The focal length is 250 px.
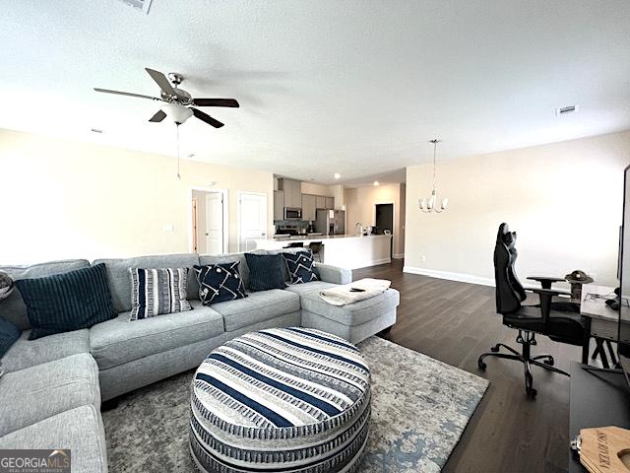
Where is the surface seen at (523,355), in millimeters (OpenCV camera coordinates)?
(1787, 1018, 2184)

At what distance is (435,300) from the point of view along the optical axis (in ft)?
13.6

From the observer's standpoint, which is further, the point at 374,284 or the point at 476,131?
the point at 476,131

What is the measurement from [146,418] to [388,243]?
23.9ft

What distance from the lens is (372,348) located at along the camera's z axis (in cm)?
255

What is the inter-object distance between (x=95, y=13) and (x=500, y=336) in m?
4.52

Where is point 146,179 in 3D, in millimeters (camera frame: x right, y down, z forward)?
(-3403, -1141, 5129)

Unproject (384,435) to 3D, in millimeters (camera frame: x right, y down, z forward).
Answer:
(416, 1189, 1524)

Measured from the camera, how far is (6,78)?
2.46m

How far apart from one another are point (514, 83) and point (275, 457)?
3473mm

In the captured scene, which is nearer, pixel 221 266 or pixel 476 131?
pixel 221 266

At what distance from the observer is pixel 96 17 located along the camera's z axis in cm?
171

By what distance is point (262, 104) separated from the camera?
3.01 m

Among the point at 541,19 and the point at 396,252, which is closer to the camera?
the point at 541,19

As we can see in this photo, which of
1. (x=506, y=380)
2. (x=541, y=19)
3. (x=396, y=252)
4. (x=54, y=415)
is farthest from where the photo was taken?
(x=396, y=252)

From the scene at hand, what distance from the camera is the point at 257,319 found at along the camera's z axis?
2430mm

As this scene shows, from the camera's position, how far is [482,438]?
1.51 meters

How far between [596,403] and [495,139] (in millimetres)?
4226

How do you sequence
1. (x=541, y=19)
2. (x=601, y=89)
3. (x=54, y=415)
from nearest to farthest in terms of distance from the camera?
(x=54, y=415) < (x=541, y=19) < (x=601, y=89)

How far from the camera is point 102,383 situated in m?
1.67

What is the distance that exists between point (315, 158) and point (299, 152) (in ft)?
1.68

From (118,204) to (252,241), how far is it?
290cm

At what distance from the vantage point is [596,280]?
410cm
